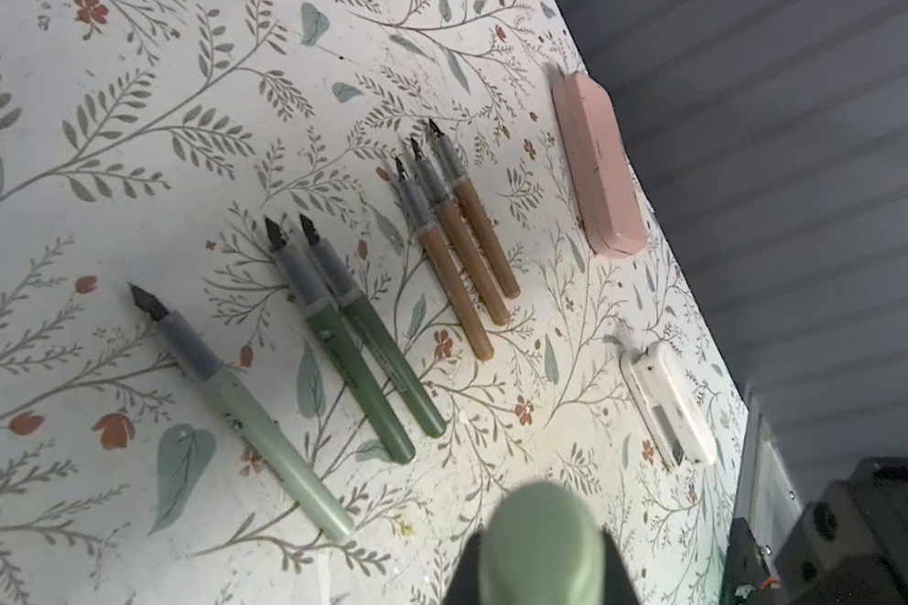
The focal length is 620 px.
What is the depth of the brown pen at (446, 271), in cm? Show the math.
Physical size ~ 11.8 cm
Edge pixels: (395, 164), (487, 358)
Size in the image = sqrt((487 - 395)**2 + (358 - 164)**2) = 215 px
Distance from the camera = focal length * physical size / size in the image = 620 * 11.8 / 215 = 34.0 cm
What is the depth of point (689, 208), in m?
0.742
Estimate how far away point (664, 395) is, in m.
0.496
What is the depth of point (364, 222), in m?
0.324
